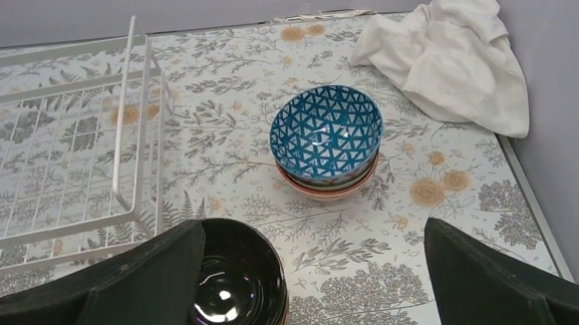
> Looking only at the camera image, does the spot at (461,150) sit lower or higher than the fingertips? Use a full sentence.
In the camera image, the spot at (461,150) appears higher than the fingertips.
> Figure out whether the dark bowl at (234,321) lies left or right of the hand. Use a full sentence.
With respect to the fingers, the dark bowl at (234,321) is located on the left.
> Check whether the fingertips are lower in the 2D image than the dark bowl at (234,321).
No.
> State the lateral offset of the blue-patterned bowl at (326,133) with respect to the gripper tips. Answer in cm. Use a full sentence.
I need to move sideways to line up with the blue-patterned bowl at (326,133), and the move is 1.2 centimetres right.
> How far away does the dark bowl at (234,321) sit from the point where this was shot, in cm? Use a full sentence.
The range from the camera to the dark bowl at (234,321) is 32.8 centimetres.
